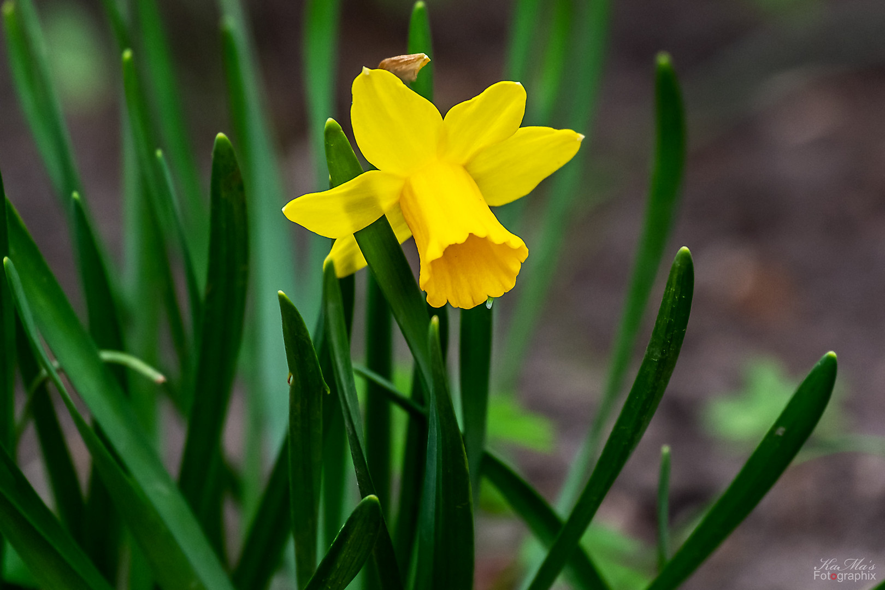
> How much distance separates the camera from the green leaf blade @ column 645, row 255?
9.1 inches.
